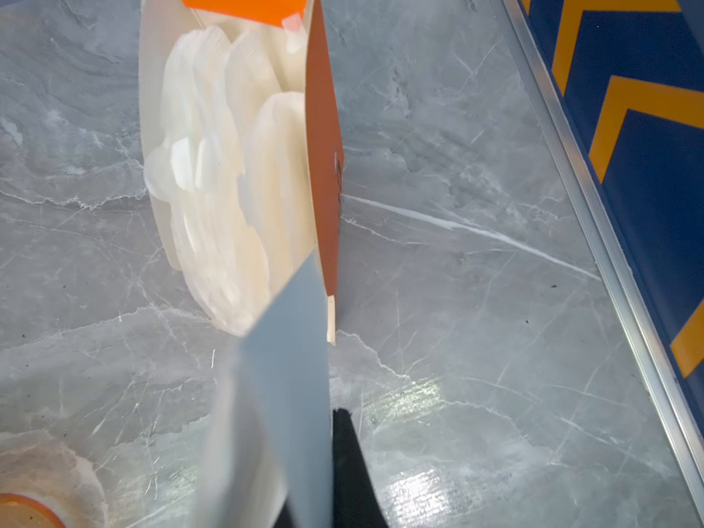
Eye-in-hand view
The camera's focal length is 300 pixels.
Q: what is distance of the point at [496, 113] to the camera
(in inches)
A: 9.0 in
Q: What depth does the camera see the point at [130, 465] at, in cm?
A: 19.3 cm
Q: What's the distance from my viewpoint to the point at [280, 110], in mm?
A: 94 mm
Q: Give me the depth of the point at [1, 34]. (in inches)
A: 8.3 in
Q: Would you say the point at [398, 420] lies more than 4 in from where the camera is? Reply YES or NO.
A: YES
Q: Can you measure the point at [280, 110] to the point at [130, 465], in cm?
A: 23.4 cm
